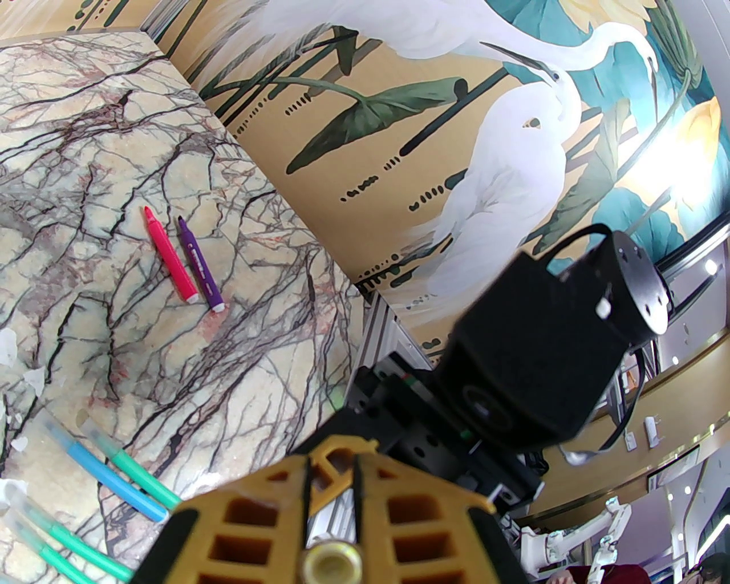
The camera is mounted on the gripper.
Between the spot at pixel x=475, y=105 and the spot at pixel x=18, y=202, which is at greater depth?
the spot at pixel x=475, y=105
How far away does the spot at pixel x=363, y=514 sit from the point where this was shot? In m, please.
It's roughly 0.06 m from the lens.
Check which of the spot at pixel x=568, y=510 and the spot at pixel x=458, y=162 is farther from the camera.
The spot at pixel x=568, y=510, I'd say.
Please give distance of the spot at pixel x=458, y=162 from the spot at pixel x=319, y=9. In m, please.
Roughly 0.36 m.
